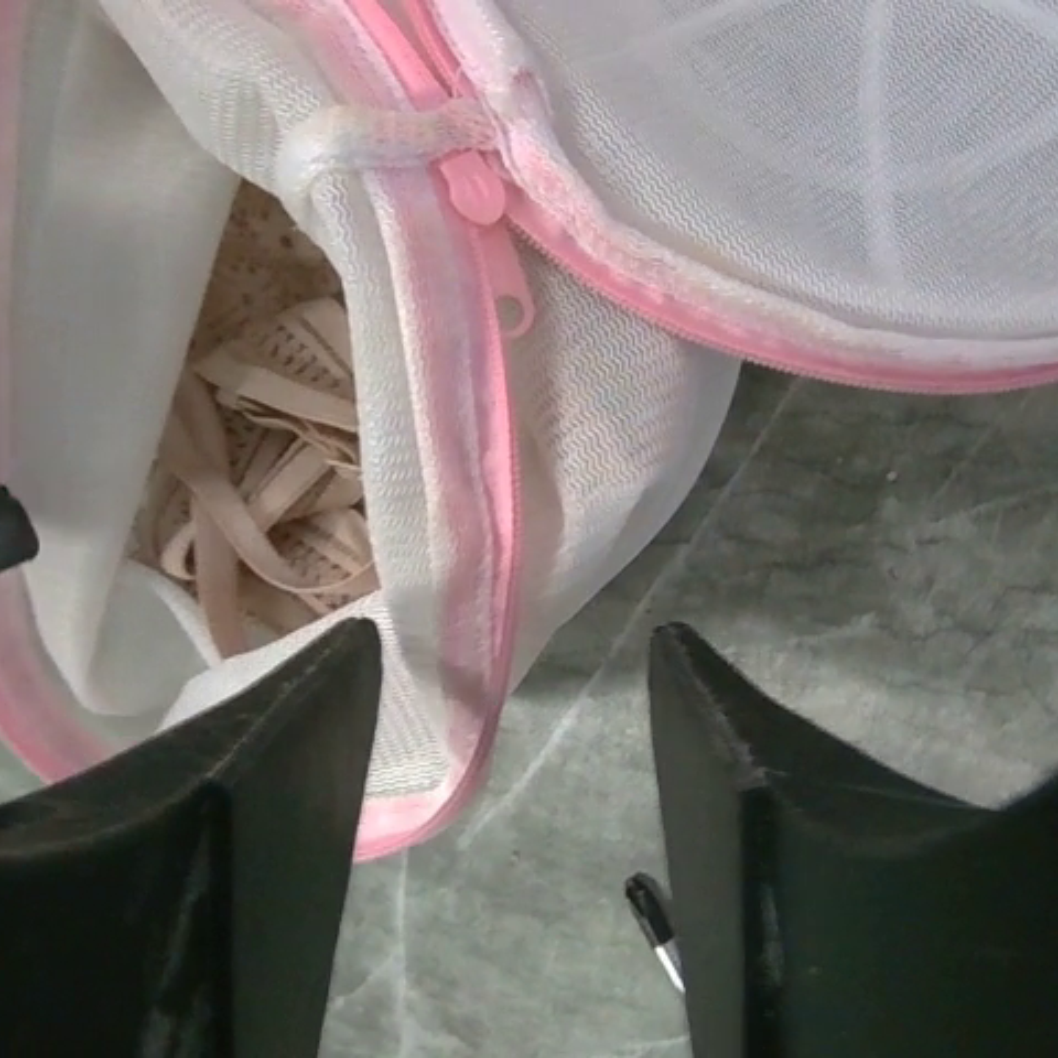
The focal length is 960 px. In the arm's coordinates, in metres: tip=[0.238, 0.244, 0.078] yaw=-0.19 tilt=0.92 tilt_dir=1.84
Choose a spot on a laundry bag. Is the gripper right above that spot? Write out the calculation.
Laundry bag: at (380, 252)
Where the gripper would land: (513, 644)
Error right in the image: about -0.007 m
Error up in the image: about 0.057 m
Image right, in the arm's axes = (cos(yaw), sin(yaw)) = (cos(-0.19), sin(-0.19)) = (0.982, -0.189)
Image up, in the arm's axes = (-sin(yaw), cos(yaw)) = (0.189, 0.982)
Move = error right * image right + error up * image up = -0.007 * (0.982, -0.189) + 0.057 * (0.189, 0.982) = (0.004, 0.057) m
New position = tip + move = (0.238, 0.244) + (0.004, 0.057) = (0.242, 0.301) m
Length of the move = sqrt(0.004^2 + 0.057^2) = 0.057 m
Lined up (within 0.02 m)? 0.057 >= 0.02, so no
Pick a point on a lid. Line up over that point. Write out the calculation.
Lid: at (944, 186)
Where the gripper would land: (513, 644)
Error right in the image: about 0.055 m
Error up in the image: about 0.072 m
Image right, in the arm's axes = (cos(yaw), sin(yaw)) = (cos(-0.19), sin(-0.19)) = (0.982, -0.189)
Image up, in the arm's axes = (-sin(yaw), cos(yaw)) = (0.189, 0.982)
Move = error right * image right + error up * image up = 0.055 * (0.982, -0.189) + 0.072 * (0.189, 0.982) = (0.068, 0.060) m
New position = tip + move = (0.238, 0.244) + (0.068, 0.060) = (0.306, 0.304) m
Length of the move = sqrt(0.068^2 + 0.060^2) = 0.091 m
Already lined up (within 0.02 m)? 0.091 >= 0.02, so no
